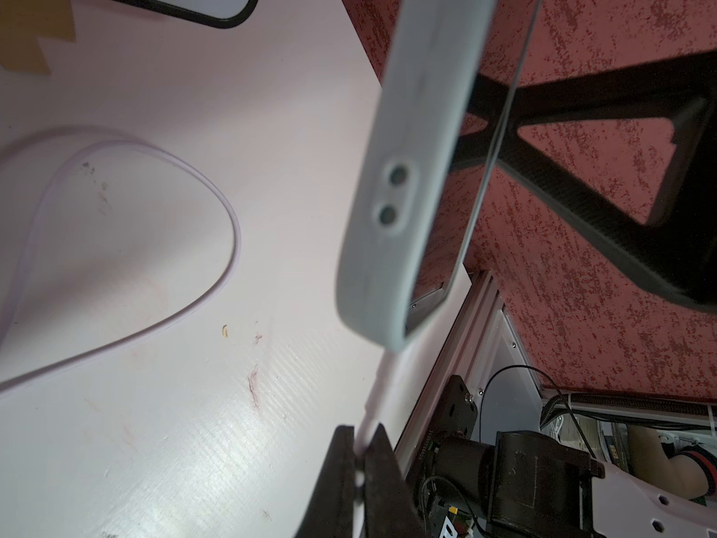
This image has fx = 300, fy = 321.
The spot at (107, 434) sits 16.7 cm from the camera.
The camera is separated from the spot at (105, 148) by 18.6 cm.
Of the spot at (42, 119) and the spot at (10, 459), nearest the camera position is the spot at (10, 459).
